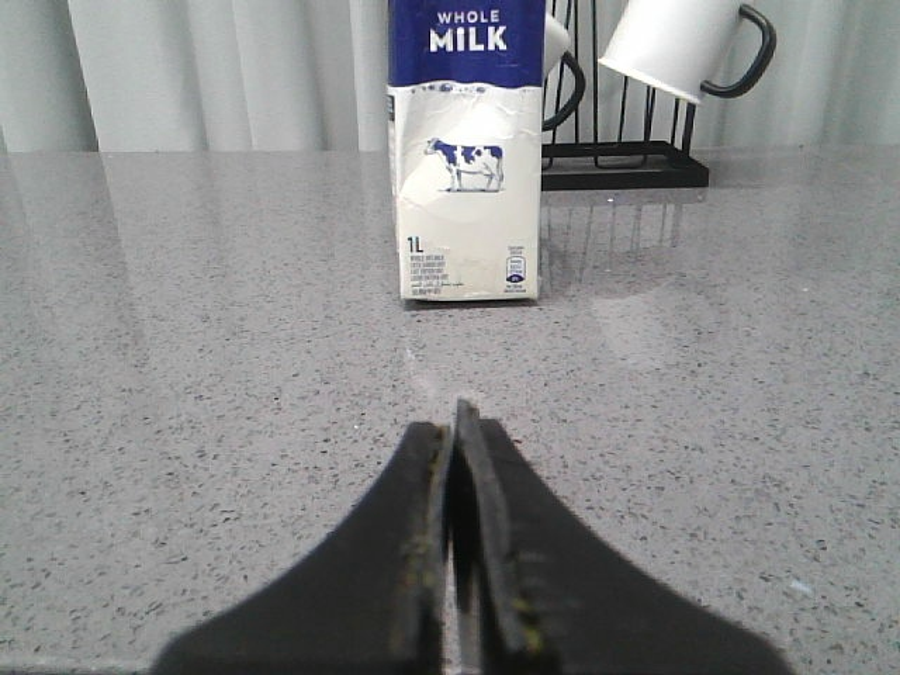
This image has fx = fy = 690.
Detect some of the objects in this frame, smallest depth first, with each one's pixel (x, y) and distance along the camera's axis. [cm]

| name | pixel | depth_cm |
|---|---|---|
| milk carton | [466, 76] | 32.4 |
| white mug | [672, 47] | 51.6 |
| black metal rack | [575, 156] | 69.4 |

